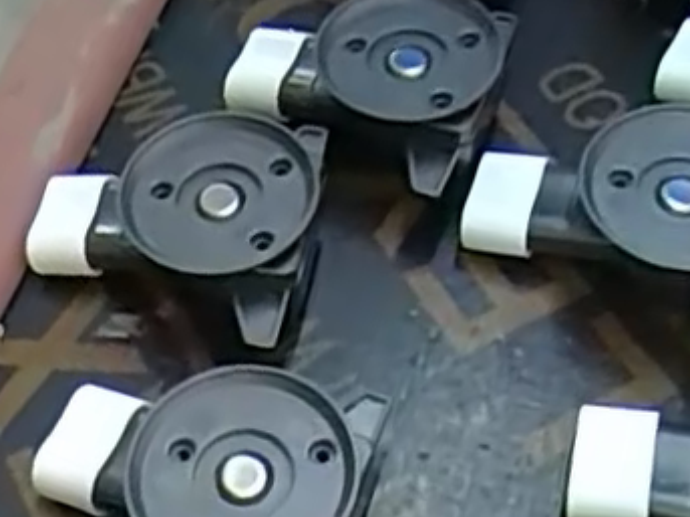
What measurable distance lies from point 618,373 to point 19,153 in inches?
5.88

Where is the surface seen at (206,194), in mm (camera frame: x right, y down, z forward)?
(-30, -14, 251)

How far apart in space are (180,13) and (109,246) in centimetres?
9.1

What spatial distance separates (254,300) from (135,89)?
8.7 centimetres

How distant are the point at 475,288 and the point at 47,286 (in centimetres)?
9.8

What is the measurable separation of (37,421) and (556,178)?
0.13 meters

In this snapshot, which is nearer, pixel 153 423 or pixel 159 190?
pixel 153 423

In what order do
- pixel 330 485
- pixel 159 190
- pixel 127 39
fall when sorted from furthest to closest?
pixel 127 39 → pixel 159 190 → pixel 330 485

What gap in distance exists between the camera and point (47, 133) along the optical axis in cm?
28.7

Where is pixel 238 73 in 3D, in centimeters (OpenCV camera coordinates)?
(-2.6, -4.6, 29.0)

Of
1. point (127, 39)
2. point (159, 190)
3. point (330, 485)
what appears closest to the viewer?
point (330, 485)

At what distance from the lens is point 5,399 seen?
25.1 cm

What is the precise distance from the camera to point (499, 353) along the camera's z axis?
261mm

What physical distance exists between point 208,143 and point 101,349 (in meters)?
0.05

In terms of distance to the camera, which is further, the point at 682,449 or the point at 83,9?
the point at 83,9

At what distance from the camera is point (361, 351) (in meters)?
0.26

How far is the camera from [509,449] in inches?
9.77

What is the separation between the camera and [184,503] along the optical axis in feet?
0.70

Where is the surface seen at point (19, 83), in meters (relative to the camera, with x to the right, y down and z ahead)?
(-0.082, -0.044, 0.293)

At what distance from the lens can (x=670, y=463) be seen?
0.23 metres

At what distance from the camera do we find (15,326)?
0.861 ft

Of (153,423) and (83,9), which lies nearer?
(153,423)

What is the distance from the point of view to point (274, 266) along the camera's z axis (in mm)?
240
